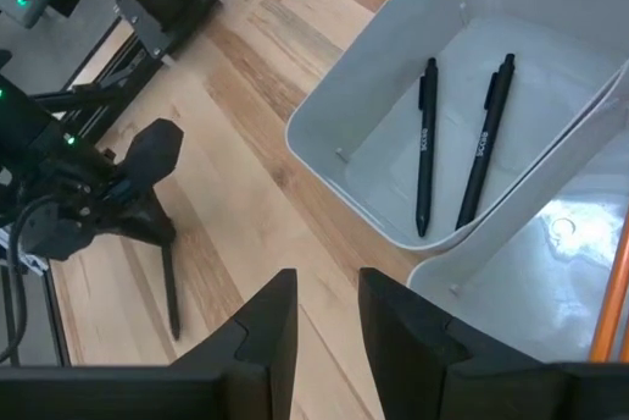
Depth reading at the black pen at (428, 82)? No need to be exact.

I'd say 309 millimetres.

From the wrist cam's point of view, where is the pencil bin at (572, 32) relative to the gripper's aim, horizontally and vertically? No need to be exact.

178 millimetres to the right and 77 millimetres up to line up with the pencil bin at (572, 32).

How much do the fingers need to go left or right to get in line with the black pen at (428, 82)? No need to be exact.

That's 98 millimetres to the right.

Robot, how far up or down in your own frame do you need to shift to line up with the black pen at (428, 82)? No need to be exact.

I'd say 43 millimetres up.

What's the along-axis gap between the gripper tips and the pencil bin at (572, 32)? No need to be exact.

I'd say 193 millimetres.

